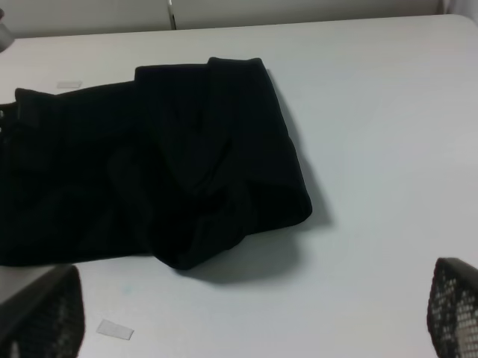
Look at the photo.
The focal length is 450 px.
Quick one: depth of the garment at [172, 163]?
Answer:
Around 0.455 meters.
Which way to the garment at [172, 163] from the tool tip, left or right?
Answer:
Left.
